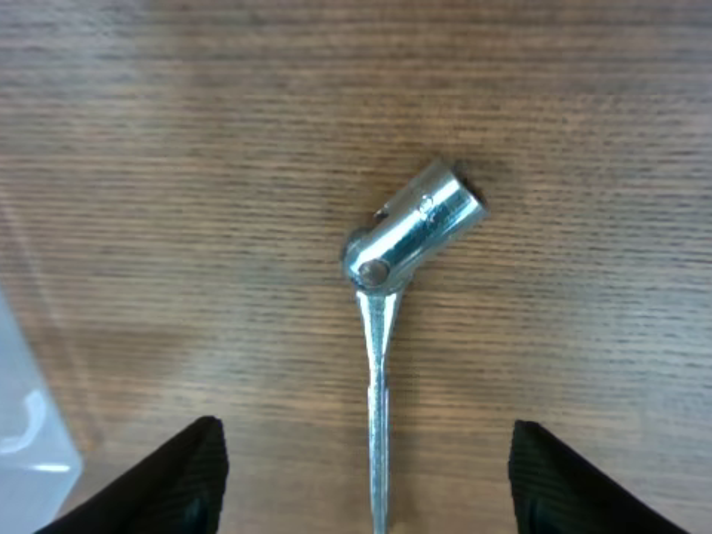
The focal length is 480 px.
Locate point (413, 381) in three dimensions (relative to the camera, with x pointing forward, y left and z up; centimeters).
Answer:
(14.0, -1.7, -3.3)

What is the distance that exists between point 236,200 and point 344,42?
45 millimetres

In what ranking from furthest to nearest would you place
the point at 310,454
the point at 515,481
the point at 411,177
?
the point at 310,454
the point at 411,177
the point at 515,481

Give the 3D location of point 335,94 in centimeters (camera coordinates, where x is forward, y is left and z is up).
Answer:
(10.4, 0.4, 3.7)

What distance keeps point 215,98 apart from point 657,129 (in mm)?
96

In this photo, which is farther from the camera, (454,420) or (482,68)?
(454,420)

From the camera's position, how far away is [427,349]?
0.13 metres

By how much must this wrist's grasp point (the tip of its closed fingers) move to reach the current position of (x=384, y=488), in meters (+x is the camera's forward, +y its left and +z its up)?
(0.064, -0.007, -0.039)

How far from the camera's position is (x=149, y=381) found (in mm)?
152

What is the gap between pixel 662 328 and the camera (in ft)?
0.40

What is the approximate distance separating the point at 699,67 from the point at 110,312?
0.16m

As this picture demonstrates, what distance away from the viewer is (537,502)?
79mm

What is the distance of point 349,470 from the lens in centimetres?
16.2

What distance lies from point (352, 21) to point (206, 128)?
1.59 inches

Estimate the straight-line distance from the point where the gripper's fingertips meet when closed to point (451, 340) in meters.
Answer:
0.05

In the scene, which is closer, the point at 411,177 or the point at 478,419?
the point at 411,177

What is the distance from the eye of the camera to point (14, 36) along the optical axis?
0.11 metres

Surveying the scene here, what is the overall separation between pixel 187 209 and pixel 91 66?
1.47 inches

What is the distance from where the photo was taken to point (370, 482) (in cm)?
16.1

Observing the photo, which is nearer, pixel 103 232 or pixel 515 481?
pixel 515 481

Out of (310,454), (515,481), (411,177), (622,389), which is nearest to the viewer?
(515,481)

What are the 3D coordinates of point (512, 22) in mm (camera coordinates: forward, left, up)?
(93, -31, 48)

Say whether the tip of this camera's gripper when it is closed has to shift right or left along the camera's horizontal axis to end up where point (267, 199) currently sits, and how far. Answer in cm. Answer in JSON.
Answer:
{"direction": "left", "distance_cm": 2.4}

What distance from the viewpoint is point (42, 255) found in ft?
0.44

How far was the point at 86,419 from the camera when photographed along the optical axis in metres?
0.16

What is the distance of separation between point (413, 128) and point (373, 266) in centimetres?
3.2

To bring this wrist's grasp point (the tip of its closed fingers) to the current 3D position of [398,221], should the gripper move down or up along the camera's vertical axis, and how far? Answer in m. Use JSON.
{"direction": "up", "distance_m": 0.044}
